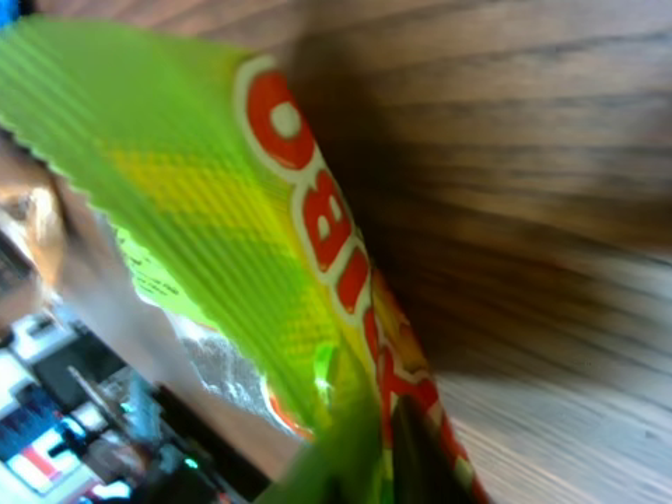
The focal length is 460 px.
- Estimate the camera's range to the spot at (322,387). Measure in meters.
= 0.088
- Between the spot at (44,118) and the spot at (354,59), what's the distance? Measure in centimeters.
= 5.9
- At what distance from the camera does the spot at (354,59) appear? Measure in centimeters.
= 9.8
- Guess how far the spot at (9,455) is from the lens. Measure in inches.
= 108.4
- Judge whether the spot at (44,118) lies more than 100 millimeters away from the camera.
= Nope
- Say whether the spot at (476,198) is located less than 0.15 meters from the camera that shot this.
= Yep
